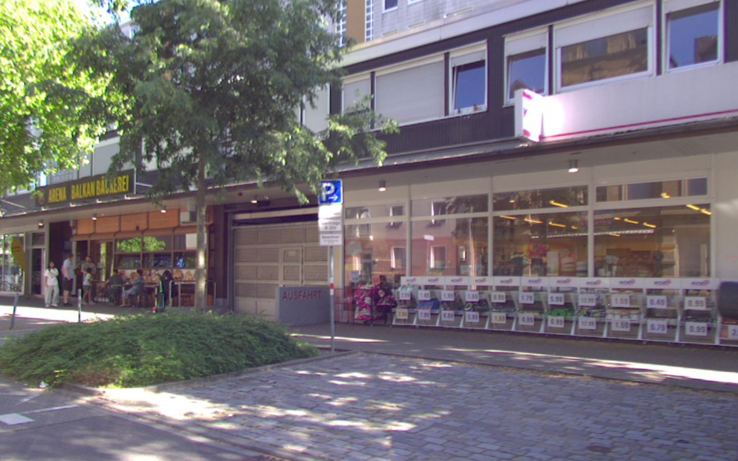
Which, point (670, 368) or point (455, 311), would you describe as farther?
point (455, 311)

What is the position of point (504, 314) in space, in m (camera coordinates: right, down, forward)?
(2.82, 1.72, 13.39)

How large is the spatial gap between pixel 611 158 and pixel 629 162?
49cm

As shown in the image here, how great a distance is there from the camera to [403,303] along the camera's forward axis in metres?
15.4

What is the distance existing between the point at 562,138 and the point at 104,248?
1896cm

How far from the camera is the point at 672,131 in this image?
34.4 ft

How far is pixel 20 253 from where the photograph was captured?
1037 inches

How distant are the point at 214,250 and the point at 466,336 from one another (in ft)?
33.0

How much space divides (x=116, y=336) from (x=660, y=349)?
908cm

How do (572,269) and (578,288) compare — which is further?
(572,269)

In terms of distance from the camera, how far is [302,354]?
1004 cm

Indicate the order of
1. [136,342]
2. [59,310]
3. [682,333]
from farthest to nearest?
[59,310] → [682,333] → [136,342]

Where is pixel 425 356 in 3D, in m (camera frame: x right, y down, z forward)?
(0.91, 1.98, 10.16)

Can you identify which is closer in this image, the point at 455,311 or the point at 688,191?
the point at 688,191

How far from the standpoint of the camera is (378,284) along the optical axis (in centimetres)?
1602

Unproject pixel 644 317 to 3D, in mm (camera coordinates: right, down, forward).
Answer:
(5078, 1579, 12030)

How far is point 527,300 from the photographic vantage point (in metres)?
13.1

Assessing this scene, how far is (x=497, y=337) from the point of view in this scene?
42.5ft

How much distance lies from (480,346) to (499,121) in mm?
5393

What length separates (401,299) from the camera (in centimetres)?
1487

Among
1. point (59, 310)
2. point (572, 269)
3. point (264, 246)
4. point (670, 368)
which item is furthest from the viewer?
point (59, 310)

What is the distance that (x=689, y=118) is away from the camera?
10.3 meters

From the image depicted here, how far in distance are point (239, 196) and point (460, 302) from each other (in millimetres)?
7111
